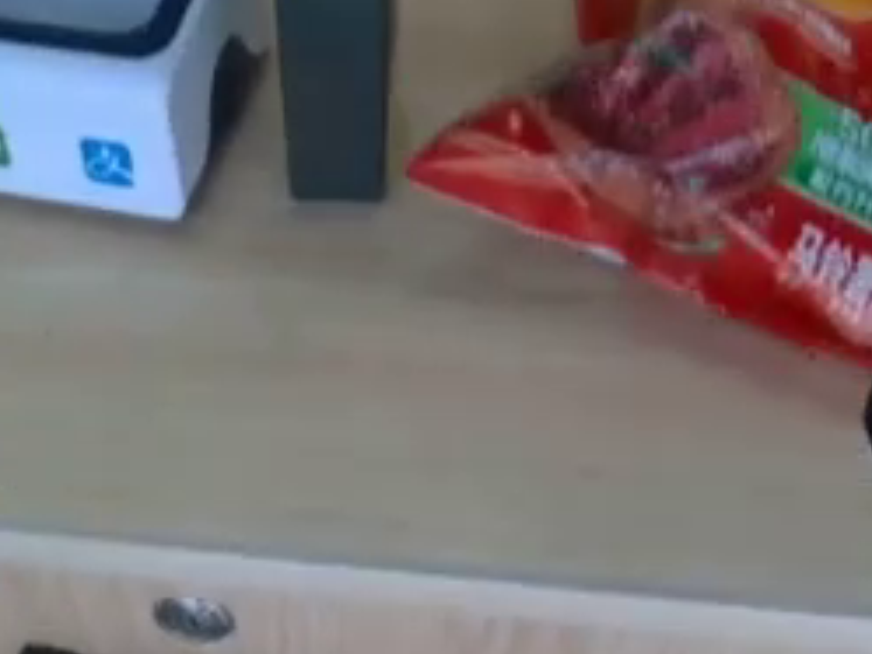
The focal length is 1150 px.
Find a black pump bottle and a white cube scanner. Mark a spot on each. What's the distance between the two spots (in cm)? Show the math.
Black pump bottle: pixel (334, 26), depth ≈ 35.3 cm
White cube scanner: pixel (85, 43), depth ≈ 37.4 cm
Offset in the image plane ≈ 8.1 cm
Depth offset = 37.4 - 35.3 = 2.1 cm
Straight-line distance = sqrt(offset in the image plane^2 + depth offset^2) = sqrt(8.1^2 + 2.1^2) = 8.4 cm
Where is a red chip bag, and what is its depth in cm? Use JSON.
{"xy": [740, 113], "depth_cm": 36.3}
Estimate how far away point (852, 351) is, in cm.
37.6
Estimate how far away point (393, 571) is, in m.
0.345
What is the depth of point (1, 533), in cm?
34.4
